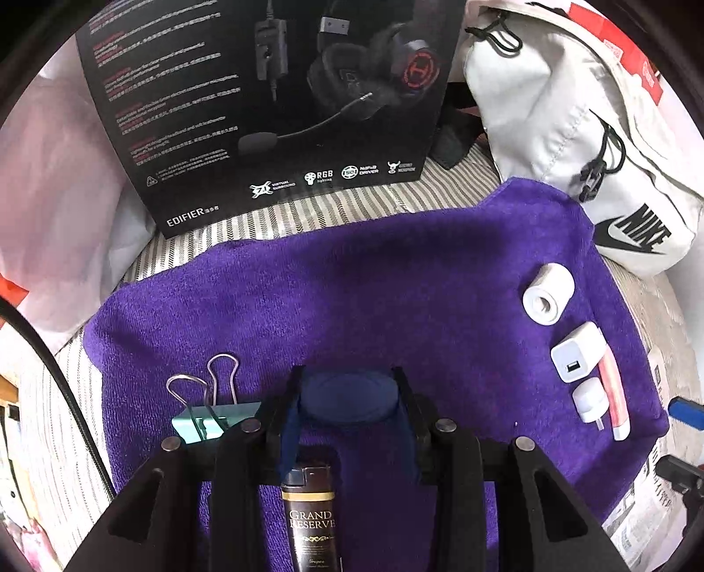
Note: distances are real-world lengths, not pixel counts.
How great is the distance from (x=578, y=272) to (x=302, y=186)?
8.82 inches

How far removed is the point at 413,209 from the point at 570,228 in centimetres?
13.1

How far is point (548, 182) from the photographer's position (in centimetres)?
15.2

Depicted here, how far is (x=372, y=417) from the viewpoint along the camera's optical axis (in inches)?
3.67

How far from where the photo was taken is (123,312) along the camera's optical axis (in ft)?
0.339

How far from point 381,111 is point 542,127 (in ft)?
0.405

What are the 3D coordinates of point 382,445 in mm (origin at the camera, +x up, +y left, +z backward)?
(-66, -16, -114)

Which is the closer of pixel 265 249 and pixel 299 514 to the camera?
pixel 299 514

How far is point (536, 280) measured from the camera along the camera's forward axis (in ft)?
0.457

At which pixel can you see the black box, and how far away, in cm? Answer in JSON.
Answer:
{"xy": [263, 110], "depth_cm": 11.4}

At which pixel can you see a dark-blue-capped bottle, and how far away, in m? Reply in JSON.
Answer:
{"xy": [313, 518], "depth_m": 0.089}

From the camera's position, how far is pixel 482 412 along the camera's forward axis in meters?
0.122

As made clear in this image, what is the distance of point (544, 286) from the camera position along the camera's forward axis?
13.1cm

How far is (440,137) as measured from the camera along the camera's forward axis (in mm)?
214

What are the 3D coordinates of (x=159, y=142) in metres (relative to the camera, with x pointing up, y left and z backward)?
(0.090, 0.104, -0.101)

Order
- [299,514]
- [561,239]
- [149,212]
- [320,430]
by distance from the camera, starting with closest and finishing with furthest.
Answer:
[299,514], [320,430], [149,212], [561,239]

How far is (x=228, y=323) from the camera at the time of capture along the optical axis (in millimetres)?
127

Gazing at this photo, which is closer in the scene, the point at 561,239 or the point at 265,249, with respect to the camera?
the point at 265,249

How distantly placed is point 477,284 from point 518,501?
0.131 meters
